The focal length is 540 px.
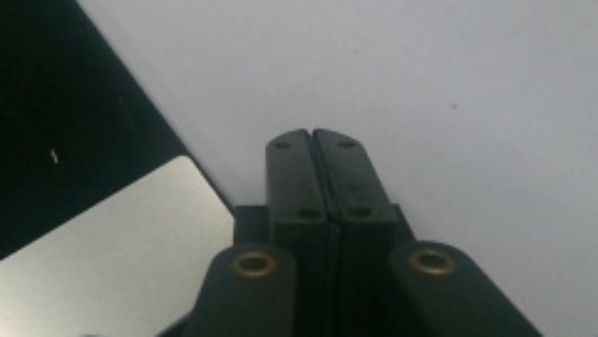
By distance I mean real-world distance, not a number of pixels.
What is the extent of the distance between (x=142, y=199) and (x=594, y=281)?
0.10 m

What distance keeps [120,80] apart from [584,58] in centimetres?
11.8

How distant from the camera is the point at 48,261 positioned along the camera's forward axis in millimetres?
106

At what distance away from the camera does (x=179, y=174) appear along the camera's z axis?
0.12 meters

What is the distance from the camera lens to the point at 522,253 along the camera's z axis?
0.12m

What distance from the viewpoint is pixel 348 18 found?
143 mm

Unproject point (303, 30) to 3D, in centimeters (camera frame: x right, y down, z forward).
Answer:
(0.1, -3.6, 14.0)

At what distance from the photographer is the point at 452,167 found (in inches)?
4.93

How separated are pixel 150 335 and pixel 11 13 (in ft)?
0.30

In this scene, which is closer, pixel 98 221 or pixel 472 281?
pixel 472 281

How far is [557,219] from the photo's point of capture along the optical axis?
0.12m

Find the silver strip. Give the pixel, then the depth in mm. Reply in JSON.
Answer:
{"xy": [45, 296], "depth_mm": 103}

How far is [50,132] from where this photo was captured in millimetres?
118

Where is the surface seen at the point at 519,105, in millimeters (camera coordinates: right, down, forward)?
(54, -16, 135)

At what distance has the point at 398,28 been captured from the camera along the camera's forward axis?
143 millimetres

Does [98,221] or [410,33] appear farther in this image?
[410,33]

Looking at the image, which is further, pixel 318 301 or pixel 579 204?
pixel 579 204

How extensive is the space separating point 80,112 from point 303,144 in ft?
0.19
